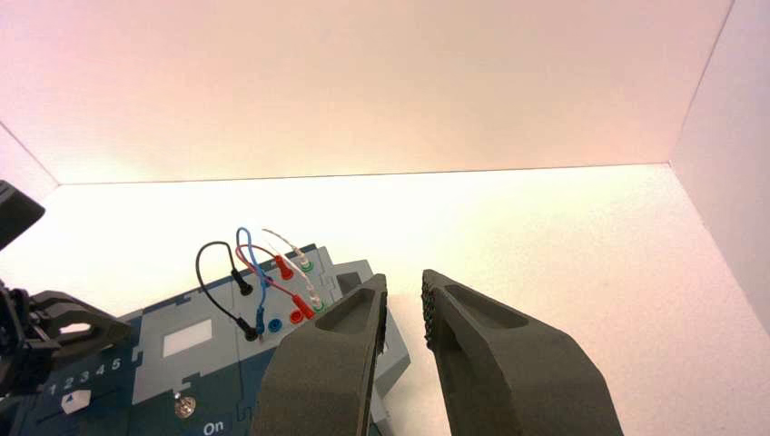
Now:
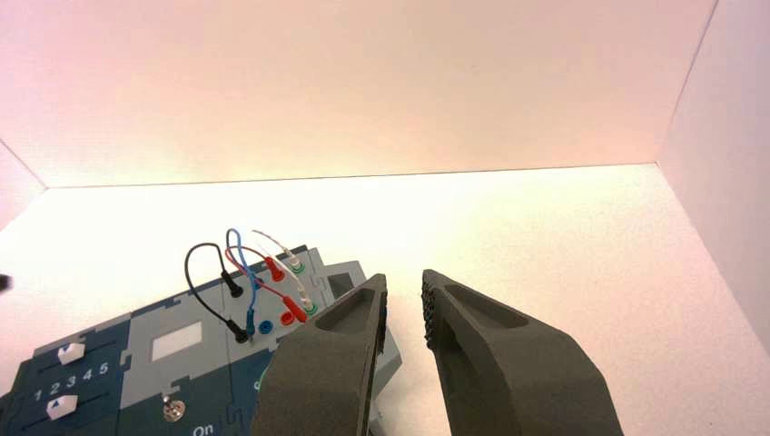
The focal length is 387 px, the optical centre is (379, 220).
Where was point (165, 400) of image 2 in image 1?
[177, 396]
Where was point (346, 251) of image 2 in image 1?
[352, 250]
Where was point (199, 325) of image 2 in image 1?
[209, 323]
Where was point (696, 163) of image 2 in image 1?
[709, 164]
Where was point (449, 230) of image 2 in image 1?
[458, 229]
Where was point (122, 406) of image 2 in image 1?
[134, 402]
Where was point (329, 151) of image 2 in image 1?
[337, 149]
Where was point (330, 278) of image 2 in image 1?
[338, 277]
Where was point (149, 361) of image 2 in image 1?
[160, 358]
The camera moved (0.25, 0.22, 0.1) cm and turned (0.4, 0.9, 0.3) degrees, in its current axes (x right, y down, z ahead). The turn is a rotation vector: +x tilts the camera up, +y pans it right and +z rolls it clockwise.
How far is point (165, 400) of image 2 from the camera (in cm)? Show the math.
Match in image 1: (177, 396)
Lens distortion: small
With the camera's turn undone = (177, 396) rotated by (-0.4, -0.9, -0.3) degrees = (169, 402)
Parallax in x = 169 - 165 = 4 px, too small to triangulate
Estimated depth: about 33.1 cm
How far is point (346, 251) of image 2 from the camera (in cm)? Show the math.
Match in image 1: (352, 250)
Lens distortion: small
With the camera's turn undone = (352, 250) rotated by (-0.4, -0.9, -0.3) degrees = (346, 253)
Parallax in y = 253 - 251 = 2 px, too small to triangulate
Estimated depth: about 53.4 cm
